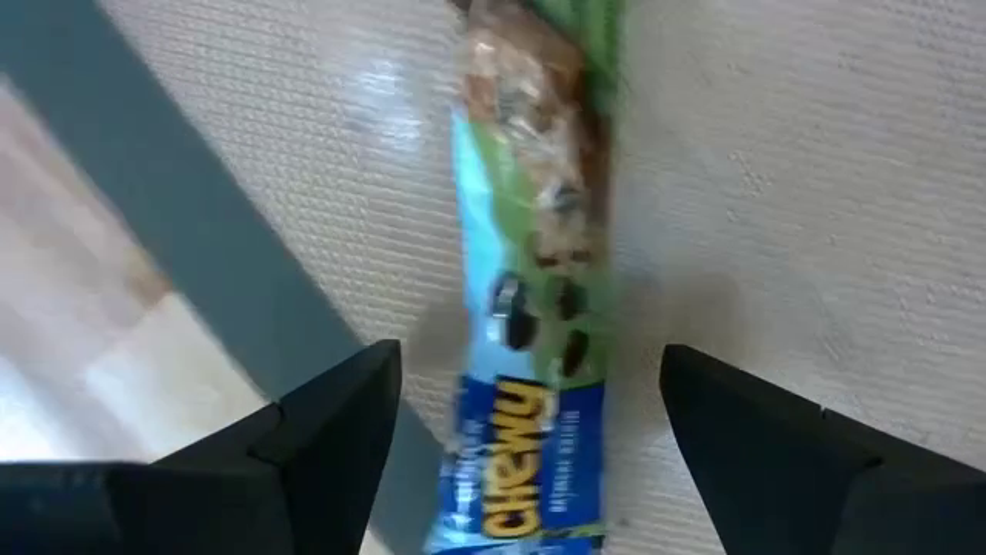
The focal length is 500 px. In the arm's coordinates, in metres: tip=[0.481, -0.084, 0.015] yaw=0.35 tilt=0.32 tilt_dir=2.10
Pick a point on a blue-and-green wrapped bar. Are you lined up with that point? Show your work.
Blue-and-green wrapped bar: pixel (532, 309)
Spot straight below the gripper: (543, 368)
Error right in the picture: about -0.002 m
Error up in the picture: about 0.014 m
Picture right, in the arm's axes = (cos(yaw), sin(yaw)) = (cos(0.35), sin(0.35)) = (0.939, 0.343)
Picture up, in the arm's axes = (-sin(yaw), cos(yaw)) = (-0.343, 0.939)
Move = error right * picture right + error up * picture up = -0.002 * (0.939, 0.343) + 0.014 * (-0.343, 0.939) = (-0.007, 0.012) m
New position = tip + move = (0.481, -0.084) + (-0.007, 0.012) = (0.474, -0.072) m
Length of the move = sqrt((-0.007)^2 + 0.012^2) = 0.014 m
Lined up (within 0.02 m)? 0.014 < 0.02, so yes
